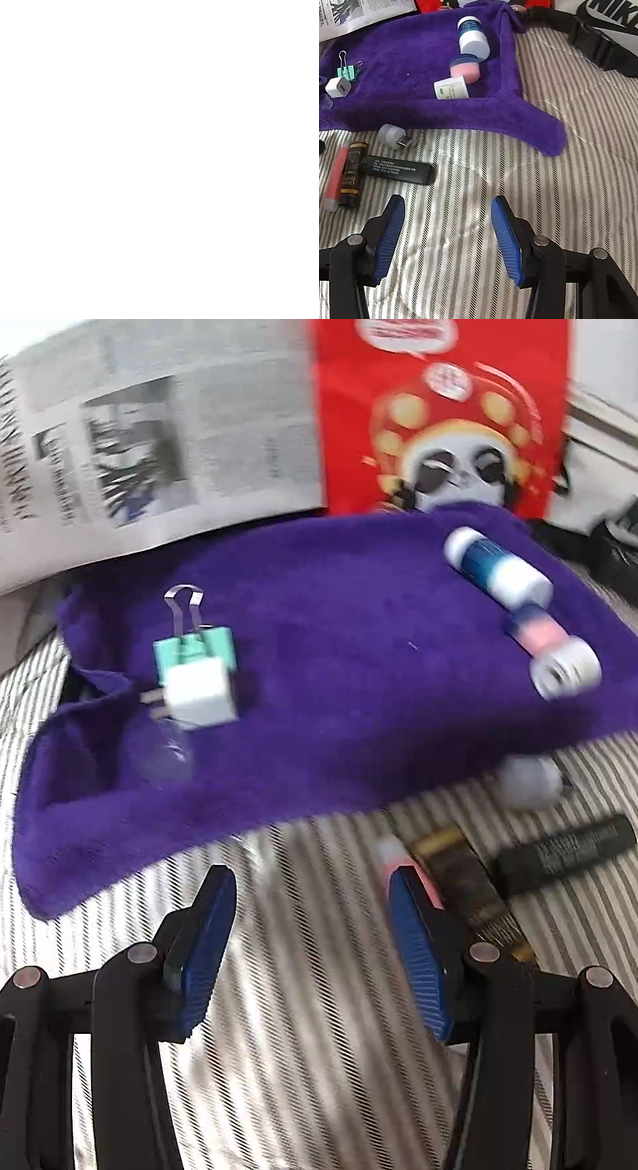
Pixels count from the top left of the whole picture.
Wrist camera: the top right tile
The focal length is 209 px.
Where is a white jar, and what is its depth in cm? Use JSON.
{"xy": [450, 88], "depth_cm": 20.3}
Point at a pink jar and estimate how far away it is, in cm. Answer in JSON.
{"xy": [465, 68], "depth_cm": 22.5}
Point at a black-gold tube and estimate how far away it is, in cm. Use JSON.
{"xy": [352, 175], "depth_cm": 20.7}
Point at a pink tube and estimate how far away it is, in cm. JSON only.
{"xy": [335, 177], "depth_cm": 21.2}
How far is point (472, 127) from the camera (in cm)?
20.4
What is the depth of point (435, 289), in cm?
14.3
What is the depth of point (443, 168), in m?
0.20
